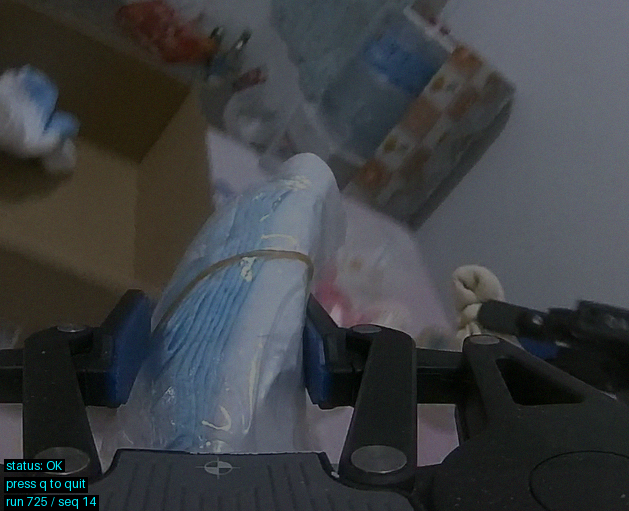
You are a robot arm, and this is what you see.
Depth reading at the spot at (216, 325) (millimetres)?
The spot at (216, 325) sits about 113 millimeters away.
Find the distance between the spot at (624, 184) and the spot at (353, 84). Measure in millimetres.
That's roughly 764 millimeters.
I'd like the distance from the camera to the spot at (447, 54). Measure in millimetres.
About 1263 millimeters.
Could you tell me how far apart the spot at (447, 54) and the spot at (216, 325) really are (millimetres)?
That's roughly 1311 millimeters.
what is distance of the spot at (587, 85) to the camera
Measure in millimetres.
Close to 1101 millimeters.
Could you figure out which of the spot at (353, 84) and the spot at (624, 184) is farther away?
The spot at (353, 84) is farther.
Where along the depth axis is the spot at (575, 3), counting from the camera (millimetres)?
The spot at (575, 3) sits about 1152 millimeters away.
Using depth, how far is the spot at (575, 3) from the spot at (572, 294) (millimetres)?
About 726 millimeters, straight-line.
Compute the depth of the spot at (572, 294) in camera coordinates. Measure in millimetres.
Roughly 1036 millimeters from the viewpoint.
